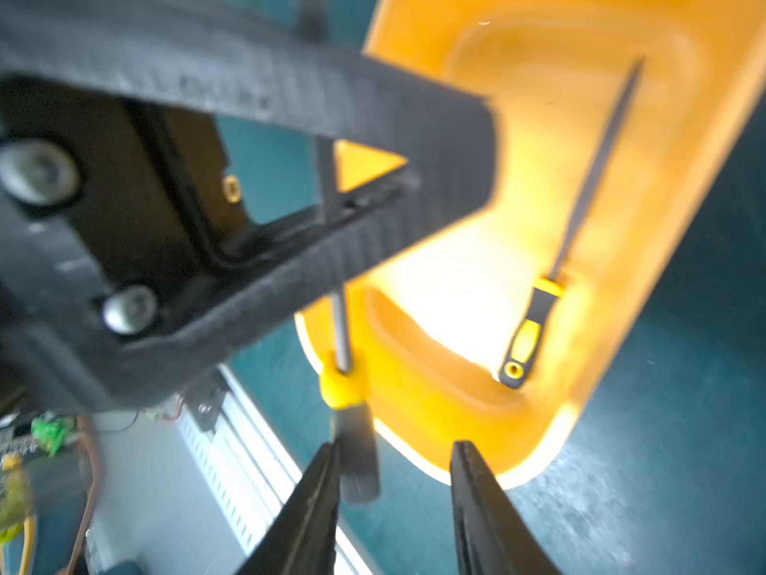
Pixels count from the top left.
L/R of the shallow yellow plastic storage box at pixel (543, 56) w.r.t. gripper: Right
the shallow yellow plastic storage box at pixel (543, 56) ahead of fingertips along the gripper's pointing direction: 163 millimetres
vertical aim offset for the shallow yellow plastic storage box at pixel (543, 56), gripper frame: 115 millimetres up
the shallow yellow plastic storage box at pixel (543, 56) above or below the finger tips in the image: Above
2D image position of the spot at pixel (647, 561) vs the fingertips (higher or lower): Lower
